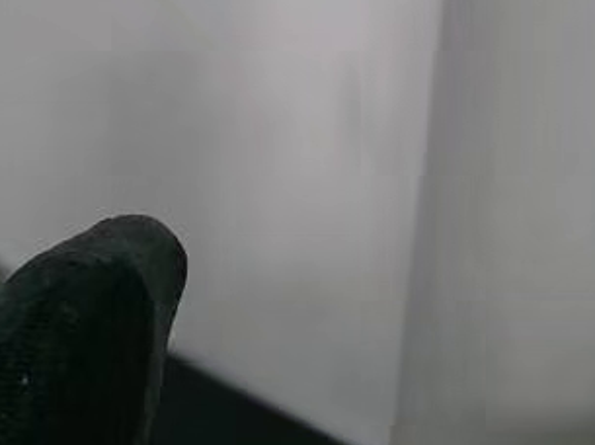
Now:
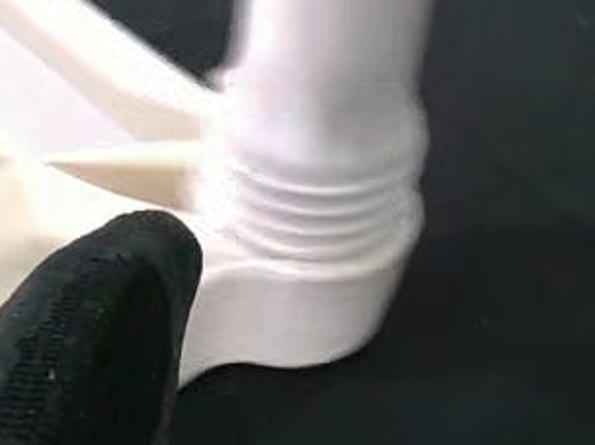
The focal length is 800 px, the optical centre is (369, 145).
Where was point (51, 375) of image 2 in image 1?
on the gripper
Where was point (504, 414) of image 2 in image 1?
out of view
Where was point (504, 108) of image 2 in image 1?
out of view
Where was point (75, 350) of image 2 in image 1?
on the gripper
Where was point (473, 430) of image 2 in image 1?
out of view
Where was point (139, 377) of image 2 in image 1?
on the gripper
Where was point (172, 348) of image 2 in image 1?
on the gripper
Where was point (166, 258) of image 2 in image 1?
on the gripper
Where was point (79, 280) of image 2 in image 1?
on the gripper
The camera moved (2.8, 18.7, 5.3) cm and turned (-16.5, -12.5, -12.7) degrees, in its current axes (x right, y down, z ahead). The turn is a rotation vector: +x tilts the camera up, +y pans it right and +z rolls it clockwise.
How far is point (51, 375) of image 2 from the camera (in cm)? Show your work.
Match in image 1: it moves with the camera, so can't triangulate
Depth by eye: about 6.5 cm
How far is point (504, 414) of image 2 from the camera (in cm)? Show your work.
Match in image 1: out of view, so can't triangulate
Depth by eye: about 18.0 cm
